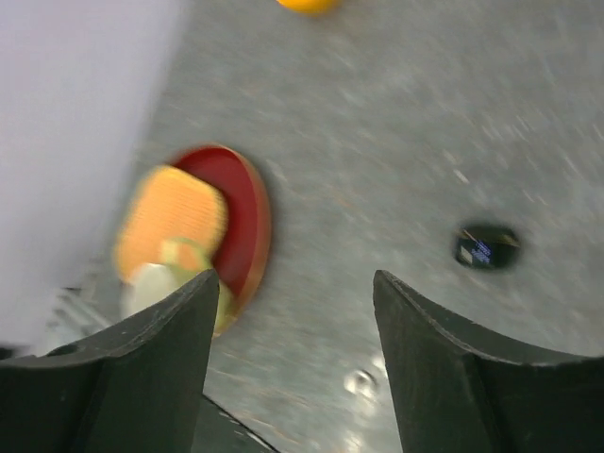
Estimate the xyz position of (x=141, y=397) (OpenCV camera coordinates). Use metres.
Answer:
(-0.033, 0.035, 0.076)

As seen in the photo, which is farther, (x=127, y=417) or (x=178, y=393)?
(x=178, y=393)

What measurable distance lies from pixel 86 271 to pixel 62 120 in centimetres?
30.4

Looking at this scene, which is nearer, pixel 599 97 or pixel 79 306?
pixel 599 97

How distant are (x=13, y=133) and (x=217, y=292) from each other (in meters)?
0.679

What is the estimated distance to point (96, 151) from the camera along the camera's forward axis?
0.731 meters

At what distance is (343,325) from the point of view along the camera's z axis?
411 mm

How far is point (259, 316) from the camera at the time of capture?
47.4 cm

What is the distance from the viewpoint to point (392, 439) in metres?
0.359

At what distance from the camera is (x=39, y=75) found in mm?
628

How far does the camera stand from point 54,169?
0.680 m

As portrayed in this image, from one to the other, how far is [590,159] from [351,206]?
230 mm

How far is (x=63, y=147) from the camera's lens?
2.240 ft

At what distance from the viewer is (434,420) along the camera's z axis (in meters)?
0.083

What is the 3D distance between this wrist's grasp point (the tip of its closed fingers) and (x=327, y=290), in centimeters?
28.9

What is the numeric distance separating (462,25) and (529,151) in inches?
6.73

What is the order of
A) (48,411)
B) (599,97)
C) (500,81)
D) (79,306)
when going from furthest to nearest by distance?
1. (79,306)
2. (500,81)
3. (599,97)
4. (48,411)

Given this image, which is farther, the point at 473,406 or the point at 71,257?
the point at 71,257

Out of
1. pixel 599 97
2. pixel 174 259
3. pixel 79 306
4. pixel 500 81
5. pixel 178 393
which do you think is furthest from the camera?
pixel 79 306

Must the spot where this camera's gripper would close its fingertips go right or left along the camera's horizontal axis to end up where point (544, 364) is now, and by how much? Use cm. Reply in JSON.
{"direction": "right", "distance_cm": 3.3}

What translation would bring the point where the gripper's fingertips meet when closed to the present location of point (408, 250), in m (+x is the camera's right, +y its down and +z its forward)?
(0.116, 0.004, 0.242)

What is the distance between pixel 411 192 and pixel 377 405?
226 millimetres

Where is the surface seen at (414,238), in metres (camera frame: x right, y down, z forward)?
(0.121, 0.012, 0.390)

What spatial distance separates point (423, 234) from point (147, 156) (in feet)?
1.747

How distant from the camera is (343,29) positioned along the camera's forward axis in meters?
0.503

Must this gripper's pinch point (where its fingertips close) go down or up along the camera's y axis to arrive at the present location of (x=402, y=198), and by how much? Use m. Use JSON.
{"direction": "up", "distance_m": 0.052}

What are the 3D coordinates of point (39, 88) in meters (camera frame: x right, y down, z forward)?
(-0.452, -0.241, 0.632)
